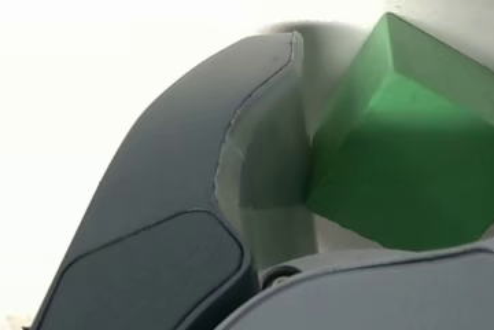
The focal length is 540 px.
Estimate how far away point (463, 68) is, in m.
0.130
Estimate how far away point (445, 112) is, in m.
0.108
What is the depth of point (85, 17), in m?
0.157
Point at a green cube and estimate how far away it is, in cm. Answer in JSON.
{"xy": [421, 151], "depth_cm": 11.2}
